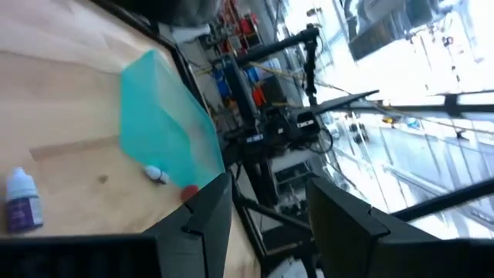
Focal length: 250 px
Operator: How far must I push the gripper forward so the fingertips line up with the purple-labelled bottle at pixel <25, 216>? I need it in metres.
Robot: 0.04 metres
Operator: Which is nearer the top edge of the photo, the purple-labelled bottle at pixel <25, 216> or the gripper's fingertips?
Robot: the gripper's fingertips
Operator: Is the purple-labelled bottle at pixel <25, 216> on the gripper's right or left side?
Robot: left
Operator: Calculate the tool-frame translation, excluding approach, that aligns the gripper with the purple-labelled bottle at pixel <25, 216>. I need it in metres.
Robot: left by 0.15 metres, then down by 0.04 metres
